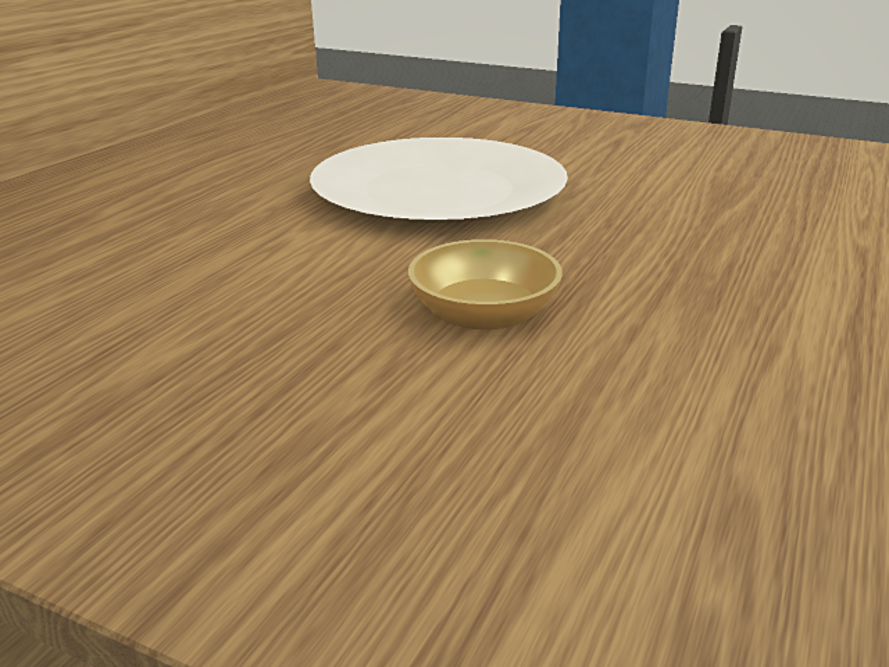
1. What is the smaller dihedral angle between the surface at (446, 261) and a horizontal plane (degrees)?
63°
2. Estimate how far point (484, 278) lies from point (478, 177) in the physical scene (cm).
23.2 centimetres
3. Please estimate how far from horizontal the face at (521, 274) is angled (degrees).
53°
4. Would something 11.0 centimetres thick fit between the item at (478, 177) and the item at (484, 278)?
nope
